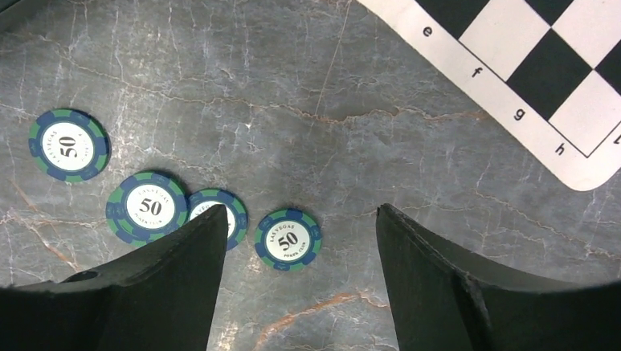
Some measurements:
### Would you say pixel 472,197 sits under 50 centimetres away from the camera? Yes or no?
yes

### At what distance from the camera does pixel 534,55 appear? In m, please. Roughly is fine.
0.19 metres

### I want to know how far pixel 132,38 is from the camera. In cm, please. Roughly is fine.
17 centimetres

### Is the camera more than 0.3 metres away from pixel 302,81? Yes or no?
no

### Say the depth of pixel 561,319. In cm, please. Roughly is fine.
5 centimetres

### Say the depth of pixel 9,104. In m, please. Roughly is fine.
0.18 metres

